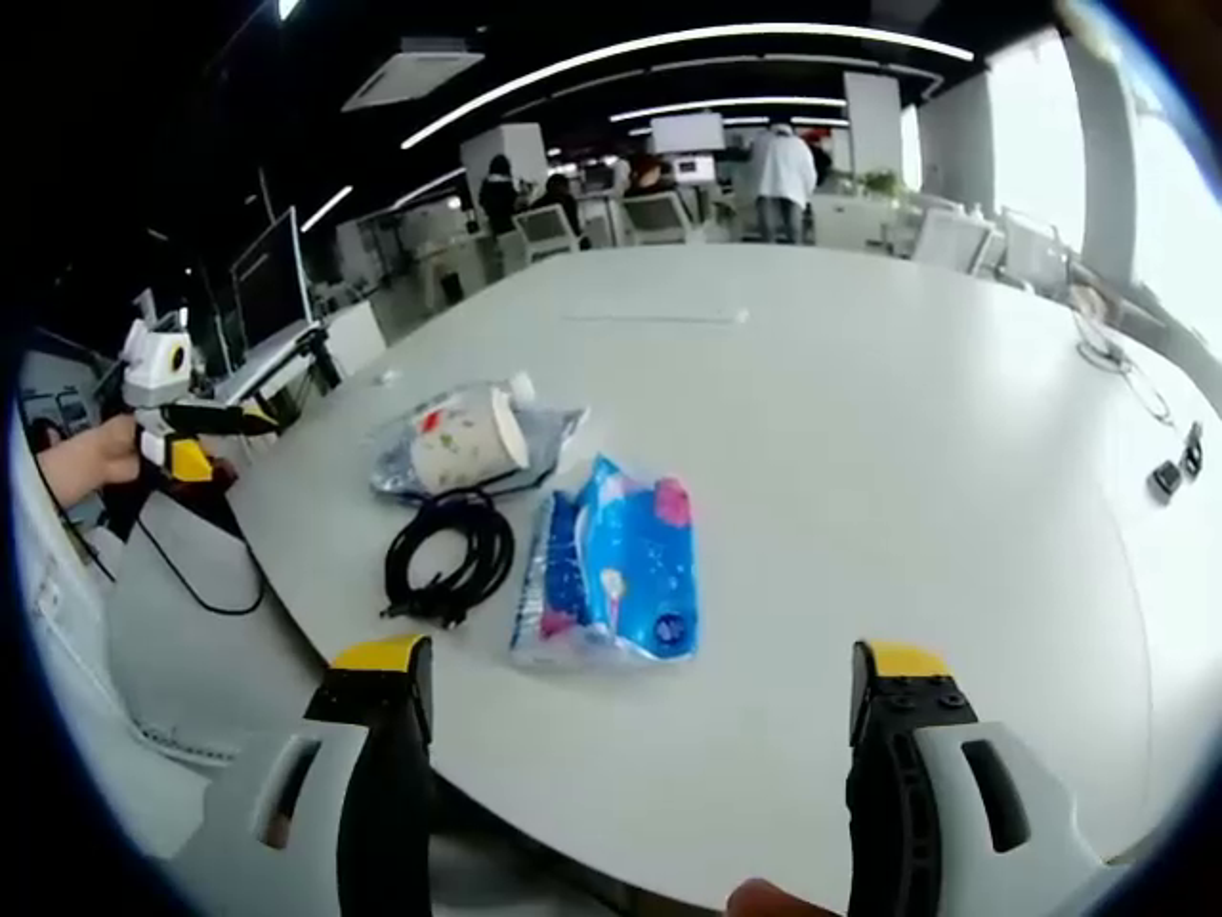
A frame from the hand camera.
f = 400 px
Compare the depth of the small blue packet @ (600, 543) and the paper cup. Which is farther?
(A) the paper cup (B) the small blue packet
A
Give an estimate of the distance between the small blue packet @ (600, 543) and the paper cup @ (468, 444).
(A) 12.7 cm (B) 6.0 cm (C) 1.3 cm (D) 2.8 cm
A
open gripper how much for the small blue packet @ (600, 543)?
(A) 3.0 cm (B) 5.7 cm (C) 10.6 cm
C
